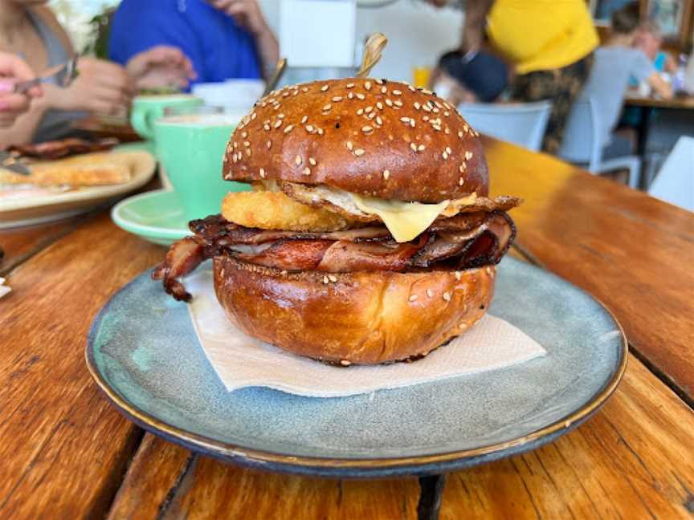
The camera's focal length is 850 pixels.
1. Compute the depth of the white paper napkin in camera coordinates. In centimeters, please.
I'd estimate 33.5 centimeters.
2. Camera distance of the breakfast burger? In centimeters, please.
It's about 36.7 centimeters away.
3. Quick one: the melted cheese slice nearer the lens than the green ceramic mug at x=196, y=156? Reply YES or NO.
YES
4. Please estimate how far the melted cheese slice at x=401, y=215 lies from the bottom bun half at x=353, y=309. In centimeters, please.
Roughly 4.6 centimeters.
